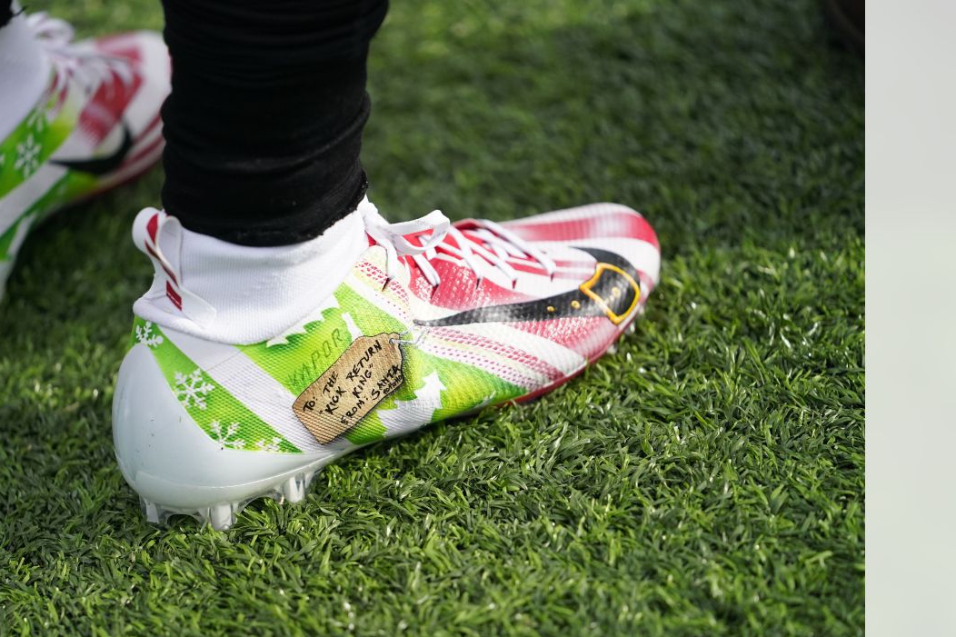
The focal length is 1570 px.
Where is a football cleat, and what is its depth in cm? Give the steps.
Pixel: (369, 349)
Endpoints: (117, 433), (657, 252)
Size in pixels = √((657 − 117)² + (433 − 252)²) = 570 px
Actual size ≈ 28.5 cm
Distance from the camera = focal length × actual size ÷ size in pixels = 1570 × 28.5 ÷ 570 = 78.5 cm
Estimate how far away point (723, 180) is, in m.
1.012
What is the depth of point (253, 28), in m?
0.667
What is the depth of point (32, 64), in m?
0.945
